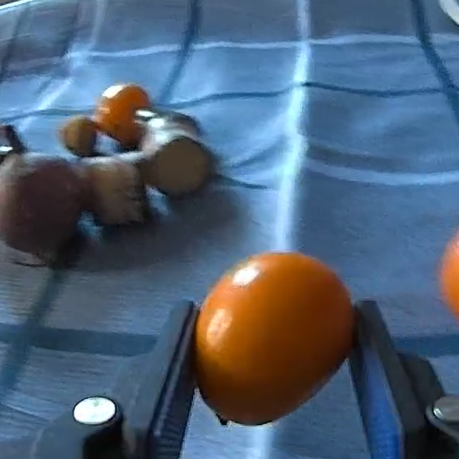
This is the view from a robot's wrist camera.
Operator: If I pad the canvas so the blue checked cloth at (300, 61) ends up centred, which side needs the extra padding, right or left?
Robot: Right
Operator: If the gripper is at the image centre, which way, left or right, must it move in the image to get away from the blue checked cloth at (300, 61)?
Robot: Left
